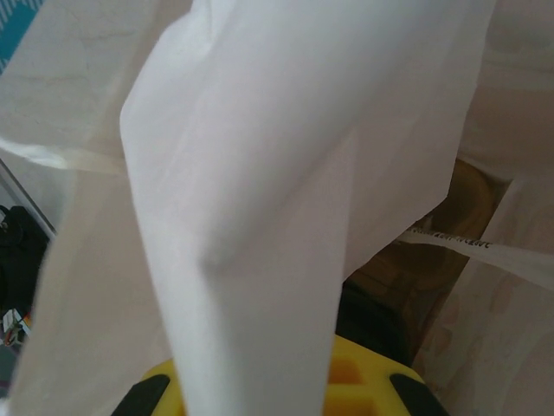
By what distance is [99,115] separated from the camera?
0.407 metres

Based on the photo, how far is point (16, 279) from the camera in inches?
14.83

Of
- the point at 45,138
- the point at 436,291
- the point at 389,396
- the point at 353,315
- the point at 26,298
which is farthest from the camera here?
the point at 45,138

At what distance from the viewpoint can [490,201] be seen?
0.787 ft

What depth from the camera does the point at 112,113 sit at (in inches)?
15.78

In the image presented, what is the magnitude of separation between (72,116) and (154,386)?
45.3 centimetres

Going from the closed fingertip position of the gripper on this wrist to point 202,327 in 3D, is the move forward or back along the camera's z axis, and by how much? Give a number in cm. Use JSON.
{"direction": "back", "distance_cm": 5.1}

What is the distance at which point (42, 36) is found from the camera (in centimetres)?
44.1

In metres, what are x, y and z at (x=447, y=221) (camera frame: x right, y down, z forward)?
(0.132, 0.009, 0.256)

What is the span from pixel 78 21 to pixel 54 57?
0.183 ft

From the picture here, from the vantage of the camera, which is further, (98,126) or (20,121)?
(20,121)

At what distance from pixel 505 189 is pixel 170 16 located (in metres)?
0.370

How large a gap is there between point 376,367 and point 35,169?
1.660ft

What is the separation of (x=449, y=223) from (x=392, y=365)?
0.220m

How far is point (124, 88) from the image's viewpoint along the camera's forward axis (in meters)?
0.395

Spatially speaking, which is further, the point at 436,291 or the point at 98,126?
the point at 98,126

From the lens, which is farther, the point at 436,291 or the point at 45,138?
the point at 45,138

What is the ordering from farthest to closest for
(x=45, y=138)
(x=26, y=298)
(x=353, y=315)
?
1. (x=45, y=138)
2. (x=26, y=298)
3. (x=353, y=315)

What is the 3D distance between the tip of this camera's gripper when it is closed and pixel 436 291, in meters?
0.201

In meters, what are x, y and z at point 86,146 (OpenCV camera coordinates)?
(-0.227, -0.077, 0.412)

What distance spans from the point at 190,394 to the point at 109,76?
0.435m

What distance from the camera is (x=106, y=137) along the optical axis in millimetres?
402

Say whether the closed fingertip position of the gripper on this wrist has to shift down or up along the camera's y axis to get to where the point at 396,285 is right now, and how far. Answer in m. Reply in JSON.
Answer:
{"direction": "down", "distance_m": 0.024}

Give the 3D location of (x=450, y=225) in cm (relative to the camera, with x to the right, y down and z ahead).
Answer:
(13.3, 1.2, 25.3)

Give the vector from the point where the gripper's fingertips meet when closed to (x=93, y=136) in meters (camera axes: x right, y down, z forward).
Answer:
(-0.218, -0.123, 0.316)

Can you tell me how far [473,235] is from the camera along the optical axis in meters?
0.243

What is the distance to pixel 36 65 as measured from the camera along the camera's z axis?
44.4cm
